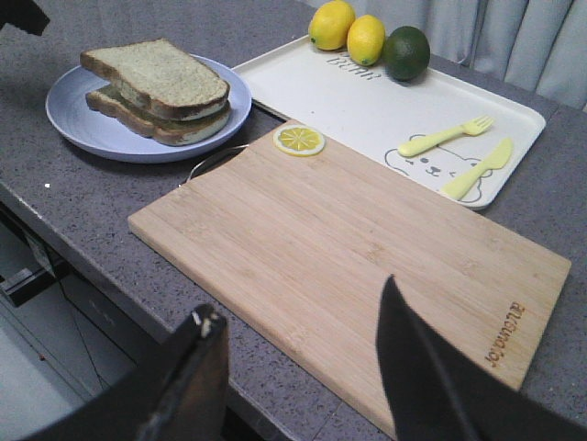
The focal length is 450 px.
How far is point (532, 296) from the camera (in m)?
0.38
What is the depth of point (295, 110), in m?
0.58
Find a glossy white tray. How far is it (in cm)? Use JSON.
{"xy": [366, 107], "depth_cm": 60.6}
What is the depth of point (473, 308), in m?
0.36
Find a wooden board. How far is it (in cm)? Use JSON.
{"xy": [339, 249], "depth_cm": 39.7}
